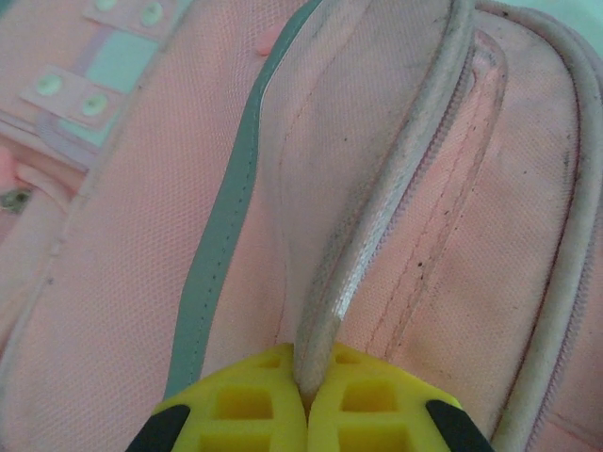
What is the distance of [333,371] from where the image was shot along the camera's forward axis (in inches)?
2.93

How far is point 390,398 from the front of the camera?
6.8 centimetres

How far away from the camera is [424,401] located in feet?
0.208

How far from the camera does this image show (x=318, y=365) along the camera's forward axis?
73 mm

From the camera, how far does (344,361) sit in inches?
3.11

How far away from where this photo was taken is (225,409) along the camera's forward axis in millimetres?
68

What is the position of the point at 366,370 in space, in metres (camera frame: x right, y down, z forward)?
(0.013, 0.030, 0.074)

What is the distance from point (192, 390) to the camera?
69 millimetres

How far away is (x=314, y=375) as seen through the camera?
0.072 m

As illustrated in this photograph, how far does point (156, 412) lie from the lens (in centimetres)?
6.1

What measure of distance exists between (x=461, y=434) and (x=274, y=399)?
3.1 centimetres

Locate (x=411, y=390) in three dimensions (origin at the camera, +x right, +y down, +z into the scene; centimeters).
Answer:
(2.0, 3.0, 6.7)

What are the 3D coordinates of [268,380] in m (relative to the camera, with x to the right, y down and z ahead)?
(-0.007, 0.031, 0.072)
